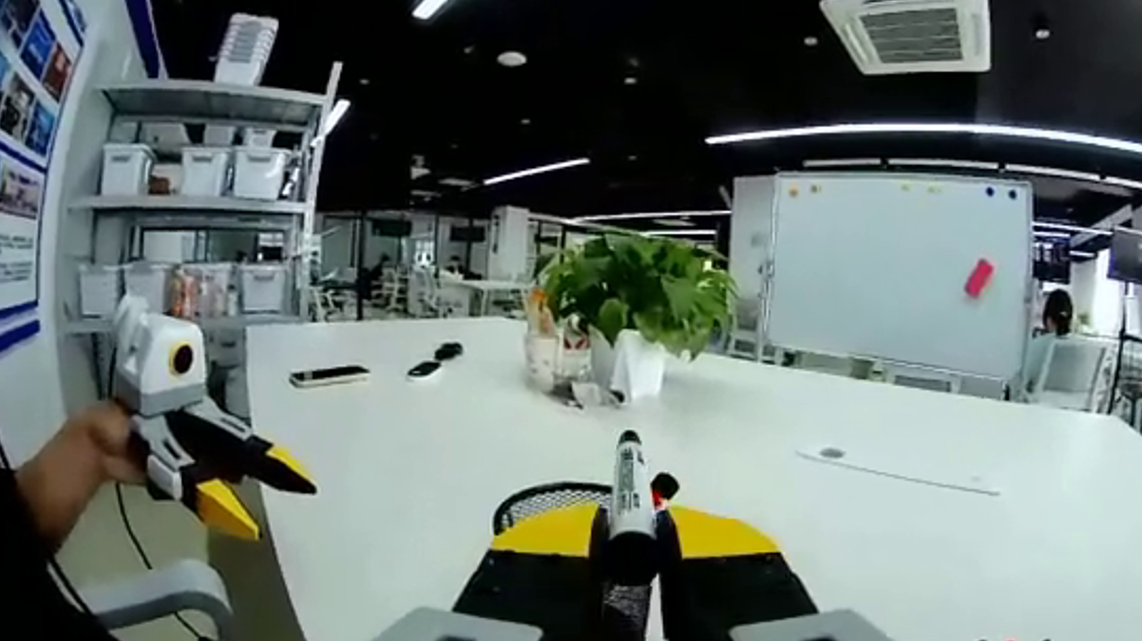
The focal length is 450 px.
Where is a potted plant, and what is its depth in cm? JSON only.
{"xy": [651, 298], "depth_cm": 73.8}
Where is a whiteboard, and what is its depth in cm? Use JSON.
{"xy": [874, 251], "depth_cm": 121.3}
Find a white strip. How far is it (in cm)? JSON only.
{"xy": [832, 129], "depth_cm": 373.1}
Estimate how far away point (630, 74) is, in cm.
338.2
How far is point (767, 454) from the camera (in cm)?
55.7
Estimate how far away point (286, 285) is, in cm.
186.3
